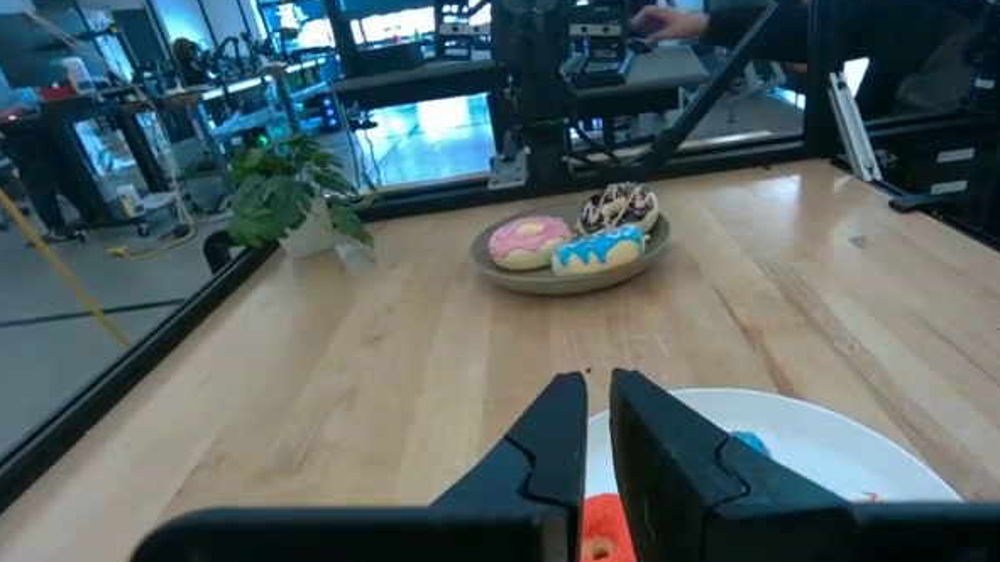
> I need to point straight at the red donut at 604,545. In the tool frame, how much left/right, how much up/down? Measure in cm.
right by 1.6 cm, down by 12.3 cm
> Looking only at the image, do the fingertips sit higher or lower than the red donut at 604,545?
higher
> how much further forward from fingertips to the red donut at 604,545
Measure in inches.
approx. 3.2 in
